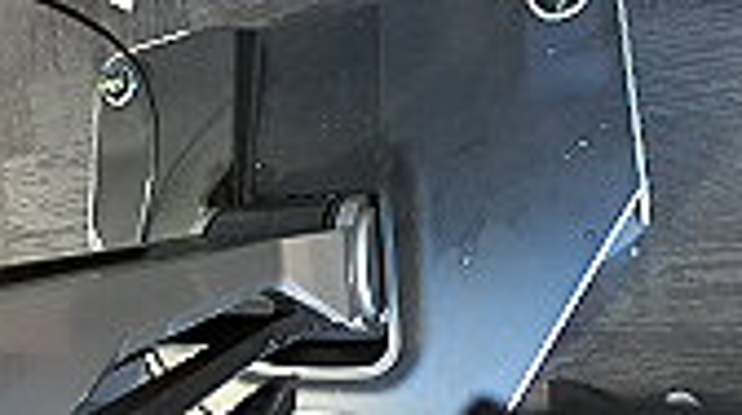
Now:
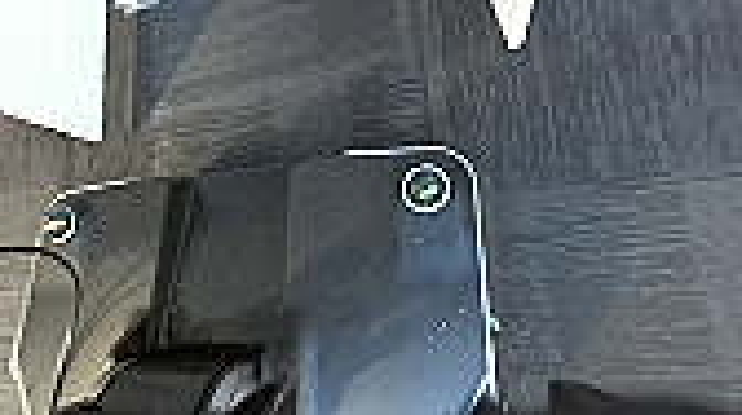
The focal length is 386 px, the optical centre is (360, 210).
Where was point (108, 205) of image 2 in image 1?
[167, 61]
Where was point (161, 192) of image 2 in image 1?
[227, 39]
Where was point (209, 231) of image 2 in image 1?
[285, 83]
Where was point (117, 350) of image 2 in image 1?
[206, 199]
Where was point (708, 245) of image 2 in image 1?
out of view
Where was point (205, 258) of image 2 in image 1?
[283, 110]
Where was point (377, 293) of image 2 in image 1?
[500, 117]
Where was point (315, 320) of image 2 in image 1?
[427, 153]
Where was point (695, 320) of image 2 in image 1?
out of view
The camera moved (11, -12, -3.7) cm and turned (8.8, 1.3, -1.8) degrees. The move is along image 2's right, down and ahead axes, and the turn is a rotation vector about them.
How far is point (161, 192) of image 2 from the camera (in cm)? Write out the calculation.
In image 1: (227, 39)
Lens distortion: small
Without the rotation = (227, 39) rotated by (-8.8, -1.3, 1.8) degrees = (229, 101)
Disparity in y = 101 - 192 = -91 px
Pixels from centre = 101 - 210 = -109 px
Depth = (focal length * move down - pixels from centre * move ahead) / disparity = (386 * (-12) - (-109) * (-3.7)) / (-91) = (-4632 - 403.3) / (-91) = -5035.3 / (-91) = 55.3 cm
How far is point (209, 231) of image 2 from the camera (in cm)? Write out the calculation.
In image 1: (285, 83)
Lens distortion: small
Without the rotation = (285, 83) rotated by (-8.8, -1.3, 1.8) degrees = (282, 143)
Disparity in y = 143 - 231 = -88 px
Pixels from centre = 143 - 210 = -67 px
Depth = (focal length * move down - pixels from centre * move ahead) / disparity = (386 * (-12) - (-67) * (-3.7)) / (-88) = (-4632 - 247.9) / (-88) = -4879.9 / (-88) = 55.5 cm
